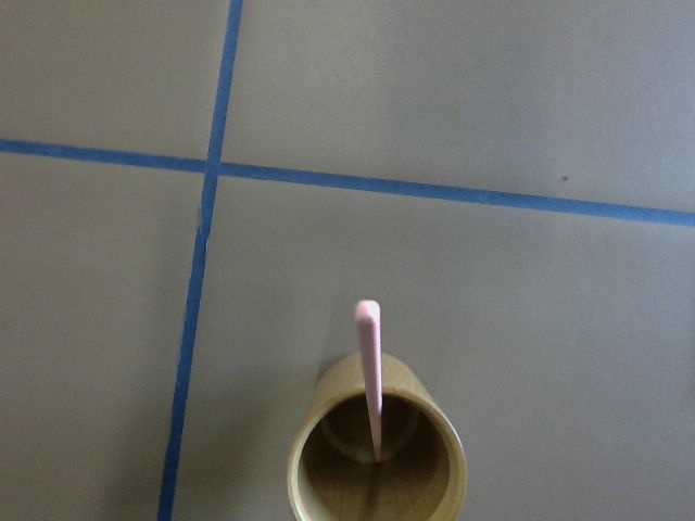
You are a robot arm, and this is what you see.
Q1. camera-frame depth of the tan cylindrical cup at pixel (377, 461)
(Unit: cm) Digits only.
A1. 32.3

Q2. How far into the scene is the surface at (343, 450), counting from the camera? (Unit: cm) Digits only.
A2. 33.0

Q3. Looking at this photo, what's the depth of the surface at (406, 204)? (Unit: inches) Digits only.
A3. 14.5

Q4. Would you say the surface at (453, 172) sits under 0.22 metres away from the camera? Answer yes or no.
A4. No

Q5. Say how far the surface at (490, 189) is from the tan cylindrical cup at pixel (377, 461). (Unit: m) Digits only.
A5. 0.206

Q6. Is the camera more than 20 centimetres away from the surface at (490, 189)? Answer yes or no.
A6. Yes

